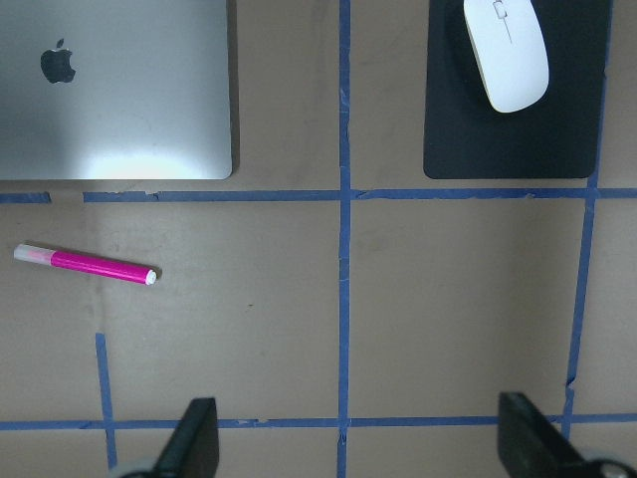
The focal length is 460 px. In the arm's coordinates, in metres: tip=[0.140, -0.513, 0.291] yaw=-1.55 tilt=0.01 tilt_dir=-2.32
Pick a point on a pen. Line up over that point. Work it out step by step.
Pen: pixel (86, 265)
Where the gripper would land: (330, 261)
Error right in the picture ≈ -0.234 m
Error up in the picture ≈ 0.004 m
Picture right, in the arm's axes = (cos(yaw), sin(yaw)) = (cos(-1.55), sin(-1.55)) = (0.021, -1.000)
Picture up, in the arm's axes = (-sin(yaw), cos(yaw)) = (1.000, 0.021)
Move = error right × picture right + error up × picture up = -0.234 × (0.021, -1.000) + 0.004 × (1.000, 0.021) = (-0.001, 0.234) m
Goal = tip + move = (0.140, -0.513) + (-0.001, 0.234) = (0.139, -0.279) m
Length of the move = √((-0.001)² + 0.234²) = 0.234 m
Lined up already (within 0.02 m)? 0.234 ≥ 0.02, so no
